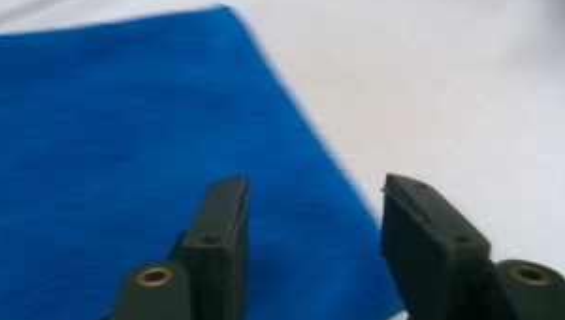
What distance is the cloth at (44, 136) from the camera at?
15.3 cm from the camera.
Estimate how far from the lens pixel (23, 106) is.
Looks like 15.8 cm.
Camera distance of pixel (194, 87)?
Maybe 18.4 cm.
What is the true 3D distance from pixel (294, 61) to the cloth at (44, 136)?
They're about 11.7 cm apart.
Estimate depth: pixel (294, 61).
Its depth is about 20.6 cm.
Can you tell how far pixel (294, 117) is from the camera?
Depth: 18.6 cm.
